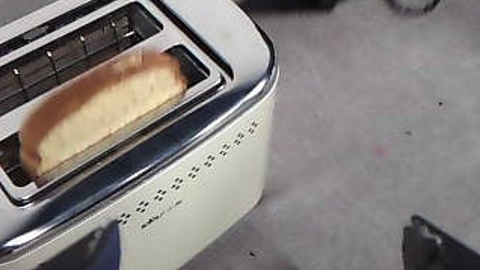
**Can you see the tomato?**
No.

**What depth does the camera see the bread at 101,107 at? Answer 'can't see it' if you can't see it.**
392 millimetres.

**Where in the image can you see a toaster? Answer 'can't see it' if you can't see it.**
177,180

